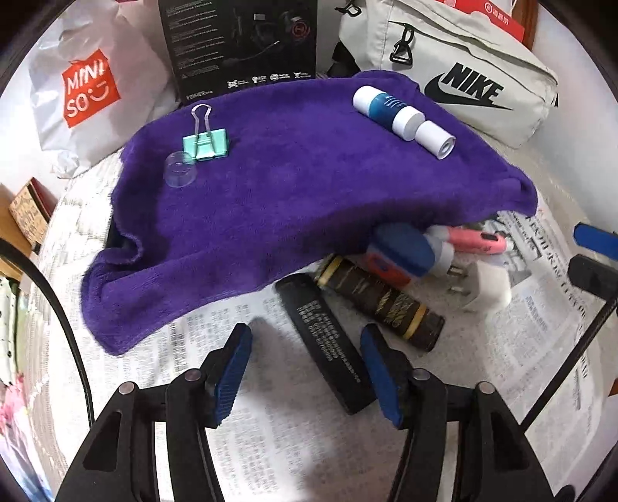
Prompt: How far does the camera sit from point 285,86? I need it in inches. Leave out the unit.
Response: 8.0

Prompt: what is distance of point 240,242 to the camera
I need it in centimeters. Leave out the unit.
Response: 10.7

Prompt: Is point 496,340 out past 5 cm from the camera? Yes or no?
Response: Yes.

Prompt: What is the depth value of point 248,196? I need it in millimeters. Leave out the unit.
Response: 163

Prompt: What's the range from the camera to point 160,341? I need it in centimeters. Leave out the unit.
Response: 12.0

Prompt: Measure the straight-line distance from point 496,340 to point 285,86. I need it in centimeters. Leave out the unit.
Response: 30.3

